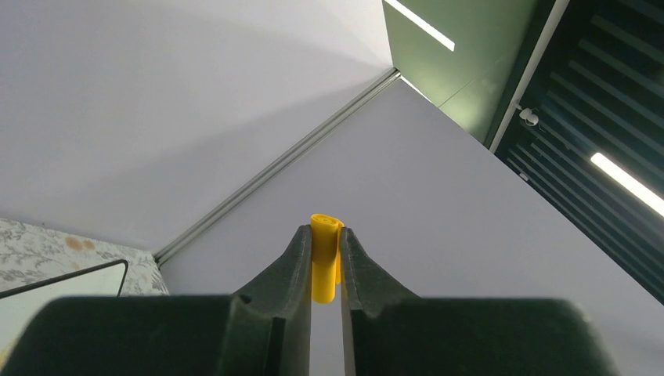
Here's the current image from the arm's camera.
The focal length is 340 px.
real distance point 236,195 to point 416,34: 1103 mm
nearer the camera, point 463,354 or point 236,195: point 463,354
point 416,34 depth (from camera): 1521 mm
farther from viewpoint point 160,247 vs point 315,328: point 160,247
